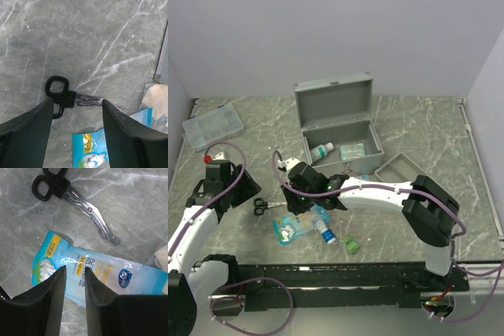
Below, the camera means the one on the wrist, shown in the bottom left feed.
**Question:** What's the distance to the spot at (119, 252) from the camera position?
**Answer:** 19.8 cm

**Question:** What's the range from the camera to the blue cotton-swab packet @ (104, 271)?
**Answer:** 19.3 cm

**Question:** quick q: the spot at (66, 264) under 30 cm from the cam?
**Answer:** Yes

